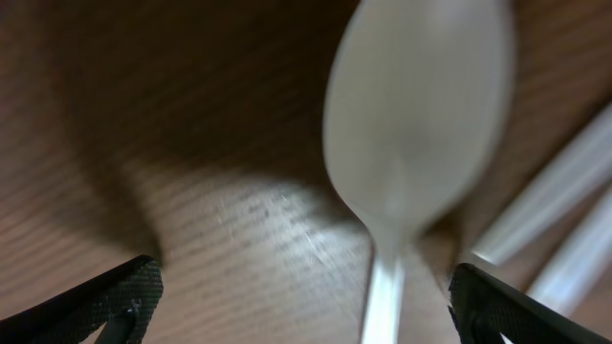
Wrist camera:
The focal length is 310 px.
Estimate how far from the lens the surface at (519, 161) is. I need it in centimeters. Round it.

8

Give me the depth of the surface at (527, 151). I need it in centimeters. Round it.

8

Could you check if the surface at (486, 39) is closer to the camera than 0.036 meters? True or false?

false

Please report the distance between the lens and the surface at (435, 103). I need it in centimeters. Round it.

7

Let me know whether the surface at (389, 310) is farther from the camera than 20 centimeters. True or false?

false

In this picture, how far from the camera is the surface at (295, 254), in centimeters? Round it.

10

